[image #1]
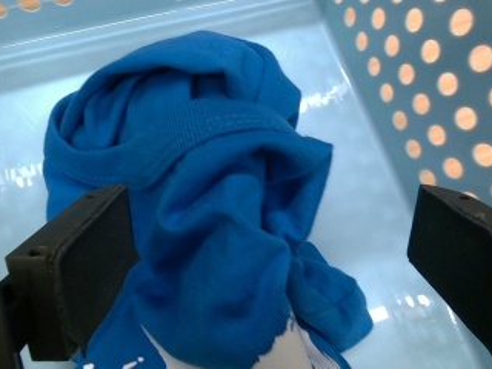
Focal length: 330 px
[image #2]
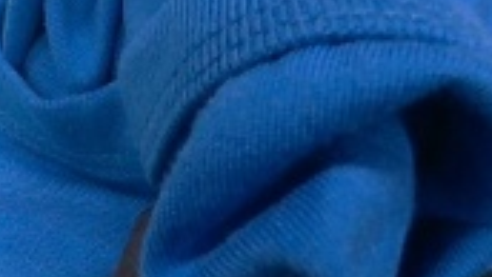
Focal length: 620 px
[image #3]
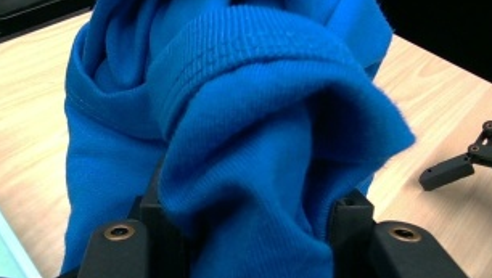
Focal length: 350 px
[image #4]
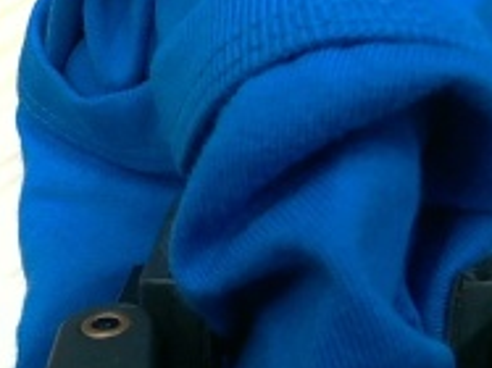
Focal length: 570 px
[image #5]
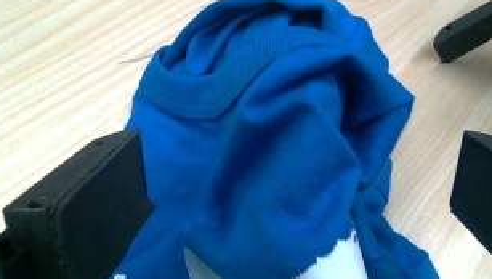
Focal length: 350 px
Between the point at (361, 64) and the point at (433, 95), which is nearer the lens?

The point at (361, 64)

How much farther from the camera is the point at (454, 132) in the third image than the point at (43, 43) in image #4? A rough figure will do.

281 mm

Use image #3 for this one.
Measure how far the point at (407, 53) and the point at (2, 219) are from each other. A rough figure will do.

Around 469 mm

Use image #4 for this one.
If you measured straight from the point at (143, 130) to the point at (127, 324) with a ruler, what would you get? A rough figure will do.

Around 30 mm

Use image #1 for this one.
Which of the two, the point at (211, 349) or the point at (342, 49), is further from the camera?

The point at (342, 49)

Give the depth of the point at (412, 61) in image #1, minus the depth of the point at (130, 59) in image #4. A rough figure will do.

55 mm

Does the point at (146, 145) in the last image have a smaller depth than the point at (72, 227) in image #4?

No

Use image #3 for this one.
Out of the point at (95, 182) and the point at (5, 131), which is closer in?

The point at (95, 182)

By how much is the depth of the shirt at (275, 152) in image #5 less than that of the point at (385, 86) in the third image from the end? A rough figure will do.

328 mm

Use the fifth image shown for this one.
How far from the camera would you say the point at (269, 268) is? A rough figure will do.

Around 81 mm

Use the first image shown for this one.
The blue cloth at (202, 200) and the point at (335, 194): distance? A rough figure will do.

Around 101 mm

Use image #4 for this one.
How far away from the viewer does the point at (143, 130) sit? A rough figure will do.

Around 87 mm

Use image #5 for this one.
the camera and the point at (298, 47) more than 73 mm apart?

Yes

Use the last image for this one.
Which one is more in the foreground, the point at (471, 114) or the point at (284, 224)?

The point at (284, 224)

